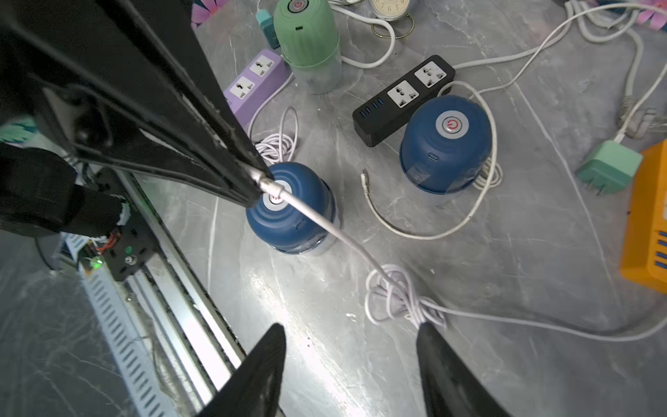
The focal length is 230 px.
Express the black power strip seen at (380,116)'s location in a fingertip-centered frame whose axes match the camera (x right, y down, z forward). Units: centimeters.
(5.2, -16.6, 23.9)
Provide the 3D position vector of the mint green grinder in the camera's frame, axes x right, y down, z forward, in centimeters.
(-4.9, -20.7, 30.3)
